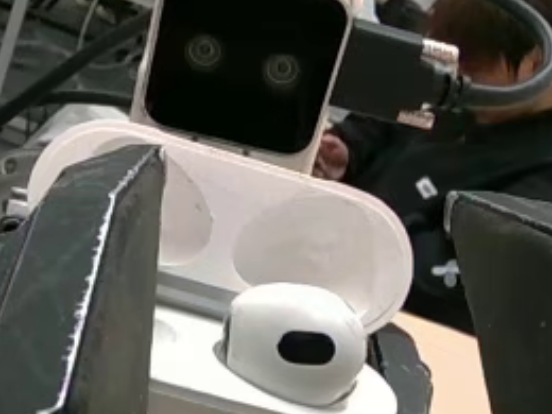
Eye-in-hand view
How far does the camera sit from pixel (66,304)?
It's 64 mm away.
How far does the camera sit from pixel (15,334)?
It's 62 mm away.
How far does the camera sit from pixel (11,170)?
It's 260 mm away.
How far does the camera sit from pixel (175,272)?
It's 149 mm away.
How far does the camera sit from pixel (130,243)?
It's 77 mm away.
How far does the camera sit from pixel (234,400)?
It's 125 mm away.
